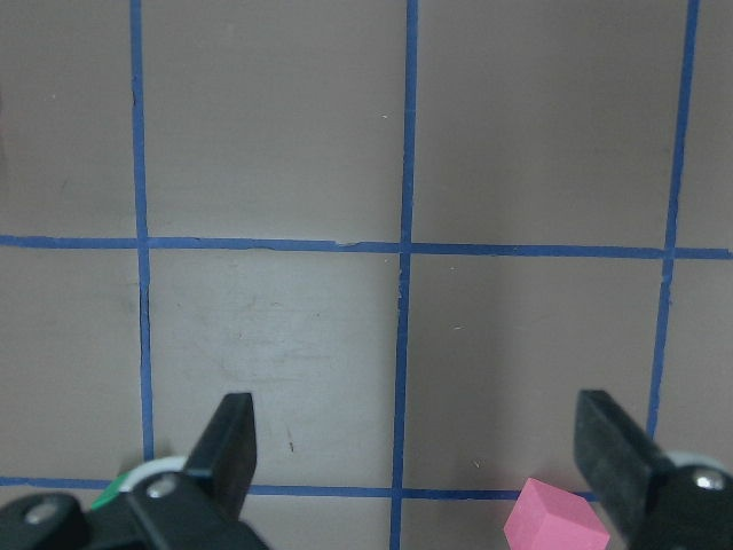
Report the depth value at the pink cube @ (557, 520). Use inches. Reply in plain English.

The depth is 17.7 inches.

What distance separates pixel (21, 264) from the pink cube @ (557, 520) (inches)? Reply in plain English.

Close to 20.5 inches.

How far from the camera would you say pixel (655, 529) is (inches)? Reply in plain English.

Somewhere near 3.1 inches.

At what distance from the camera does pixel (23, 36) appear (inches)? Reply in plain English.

It's 18.0 inches away.

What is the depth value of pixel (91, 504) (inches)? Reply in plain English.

Around 20.2 inches.

